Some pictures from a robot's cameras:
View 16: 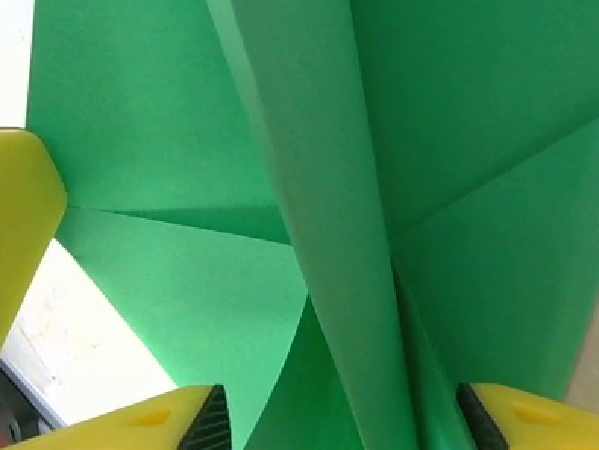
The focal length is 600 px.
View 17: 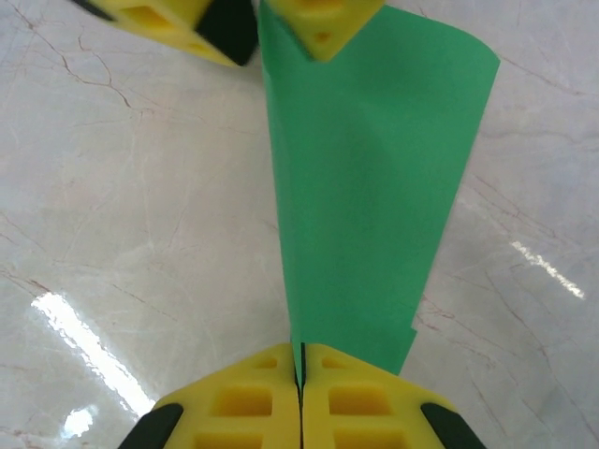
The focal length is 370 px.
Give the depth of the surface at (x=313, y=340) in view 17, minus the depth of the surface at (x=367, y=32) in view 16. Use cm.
2.7 centimetres
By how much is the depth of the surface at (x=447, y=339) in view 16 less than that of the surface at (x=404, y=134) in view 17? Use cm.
2.9 centimetres
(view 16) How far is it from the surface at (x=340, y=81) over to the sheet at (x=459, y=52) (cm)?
1.8 centimetres
